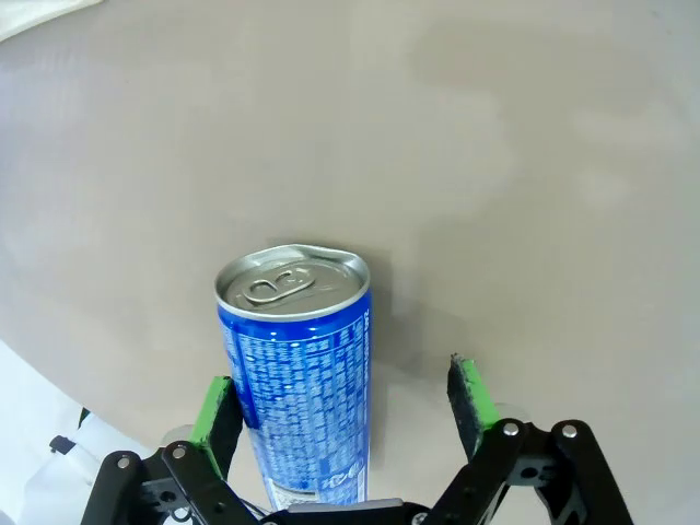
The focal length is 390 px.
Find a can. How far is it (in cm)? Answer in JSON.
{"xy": [295, 301], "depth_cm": 12.1}
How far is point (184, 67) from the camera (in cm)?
13.9
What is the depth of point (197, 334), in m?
0.204
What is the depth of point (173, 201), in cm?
17.1
